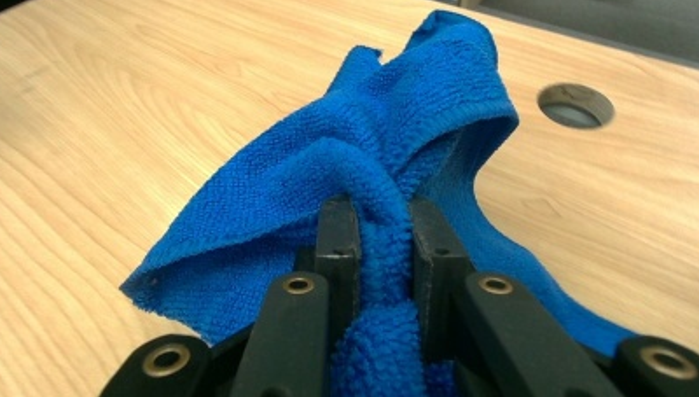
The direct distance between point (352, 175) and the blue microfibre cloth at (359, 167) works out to 0.3 cm.
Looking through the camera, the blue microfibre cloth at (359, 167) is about 9.9 cm away.
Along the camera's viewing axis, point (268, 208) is 11.2 cm out.
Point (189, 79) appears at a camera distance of 31.4 cm.
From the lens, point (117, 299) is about 19.9 cm away.
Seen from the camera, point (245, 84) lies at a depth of 30.5 cm.
